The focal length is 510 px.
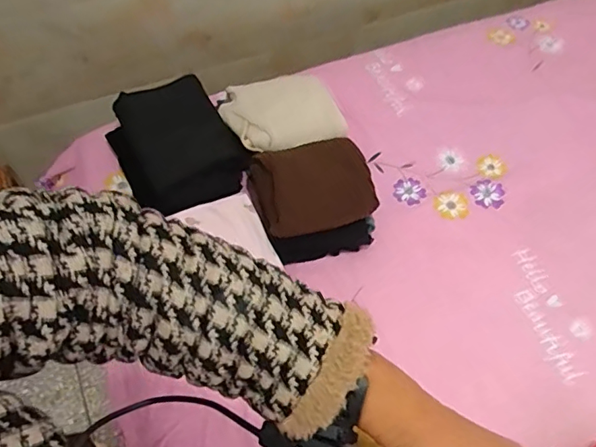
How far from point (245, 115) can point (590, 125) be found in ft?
2.434

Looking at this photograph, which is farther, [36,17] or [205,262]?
[36,17]

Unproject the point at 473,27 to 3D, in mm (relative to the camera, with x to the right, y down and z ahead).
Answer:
(421, -470, 1238)

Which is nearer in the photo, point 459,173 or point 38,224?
point 38,224

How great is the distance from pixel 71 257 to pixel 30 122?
48.75 inches

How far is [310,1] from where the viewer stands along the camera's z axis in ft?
4.686

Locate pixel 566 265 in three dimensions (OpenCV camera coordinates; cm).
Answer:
(49.6, 7.9, 95.9)

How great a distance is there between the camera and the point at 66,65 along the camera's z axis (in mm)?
1239

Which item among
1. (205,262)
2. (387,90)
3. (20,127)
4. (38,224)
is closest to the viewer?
(38,224)

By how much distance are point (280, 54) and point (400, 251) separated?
0.859 meters

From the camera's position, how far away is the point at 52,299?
25.9 centimetres

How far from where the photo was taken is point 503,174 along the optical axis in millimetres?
1054

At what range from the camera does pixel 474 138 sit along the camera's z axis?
1082 millimetres

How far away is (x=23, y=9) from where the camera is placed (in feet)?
3.493

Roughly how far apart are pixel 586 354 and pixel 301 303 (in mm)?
757

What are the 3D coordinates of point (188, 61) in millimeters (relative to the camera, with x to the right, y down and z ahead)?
(-306, -453, 1407)

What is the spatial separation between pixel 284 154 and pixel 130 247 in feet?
2.158

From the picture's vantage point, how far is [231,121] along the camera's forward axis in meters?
0.973

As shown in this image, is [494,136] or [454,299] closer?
[454,299]

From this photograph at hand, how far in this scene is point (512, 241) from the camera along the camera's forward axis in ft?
3.219

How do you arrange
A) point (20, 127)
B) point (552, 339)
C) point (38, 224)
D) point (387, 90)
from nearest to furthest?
point (38, 224), point (552, 339), point (387, 90), point (20, 127)

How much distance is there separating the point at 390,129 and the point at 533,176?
303mm

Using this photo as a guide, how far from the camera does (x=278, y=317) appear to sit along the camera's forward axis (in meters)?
0.303
